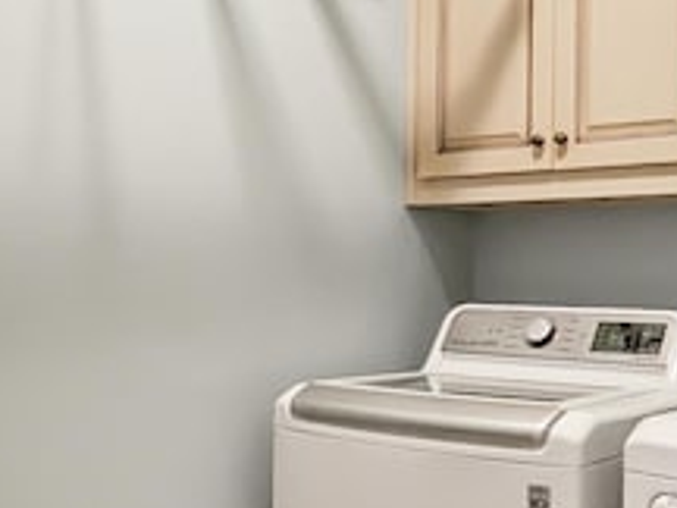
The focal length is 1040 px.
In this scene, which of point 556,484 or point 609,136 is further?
point 609,136

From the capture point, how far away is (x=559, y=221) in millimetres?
2607

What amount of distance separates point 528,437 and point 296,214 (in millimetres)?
815

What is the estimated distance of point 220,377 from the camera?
2085 millimetres

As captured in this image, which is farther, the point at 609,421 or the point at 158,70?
the point at 158,70

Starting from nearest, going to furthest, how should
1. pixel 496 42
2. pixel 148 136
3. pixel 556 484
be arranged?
pixel 556 484, pixel 148 136, pixel 496 42

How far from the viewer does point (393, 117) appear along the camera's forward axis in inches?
97.7

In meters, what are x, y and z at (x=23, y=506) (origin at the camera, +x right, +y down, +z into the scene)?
(-0.53, 0.43, 1.75)

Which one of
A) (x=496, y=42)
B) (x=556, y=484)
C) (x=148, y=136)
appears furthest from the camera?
(x=496, y=42)

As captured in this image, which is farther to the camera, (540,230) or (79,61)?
(540,230)

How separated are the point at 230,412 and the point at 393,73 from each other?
91 centimetres

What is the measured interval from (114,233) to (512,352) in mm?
909

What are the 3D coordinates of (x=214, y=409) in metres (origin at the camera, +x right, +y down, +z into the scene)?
(-0.25, 0.31, 2.07)

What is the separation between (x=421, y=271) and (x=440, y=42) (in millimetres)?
556

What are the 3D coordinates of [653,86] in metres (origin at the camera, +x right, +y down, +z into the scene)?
(0.64, -0.34, 2.09)

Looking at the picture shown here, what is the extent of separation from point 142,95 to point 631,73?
979 millimetres

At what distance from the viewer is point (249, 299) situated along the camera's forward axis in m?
2.14

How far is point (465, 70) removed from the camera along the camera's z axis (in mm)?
2400

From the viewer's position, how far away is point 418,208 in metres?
2.57

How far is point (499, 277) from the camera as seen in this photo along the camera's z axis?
2.72m

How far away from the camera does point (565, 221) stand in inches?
102

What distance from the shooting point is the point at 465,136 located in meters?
2.39

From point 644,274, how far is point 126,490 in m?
1.31
